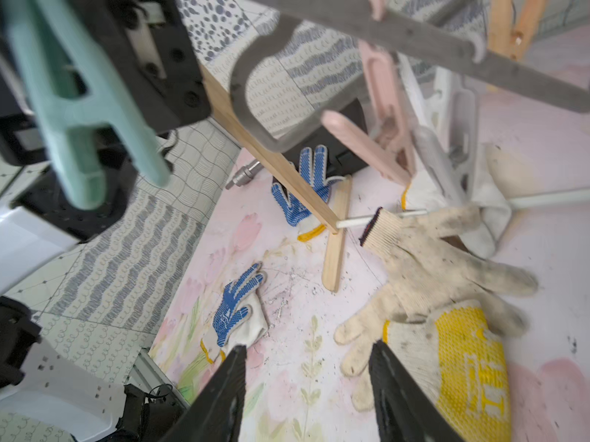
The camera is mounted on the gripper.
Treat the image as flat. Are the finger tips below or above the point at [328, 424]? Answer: above
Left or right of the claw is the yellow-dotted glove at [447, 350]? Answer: right
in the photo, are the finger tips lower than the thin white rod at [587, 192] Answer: yes
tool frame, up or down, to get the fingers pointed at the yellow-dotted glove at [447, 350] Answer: down
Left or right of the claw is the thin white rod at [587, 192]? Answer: right
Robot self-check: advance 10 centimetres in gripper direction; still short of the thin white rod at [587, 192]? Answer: yes
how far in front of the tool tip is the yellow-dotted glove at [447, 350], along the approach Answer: 11.7 centimetres
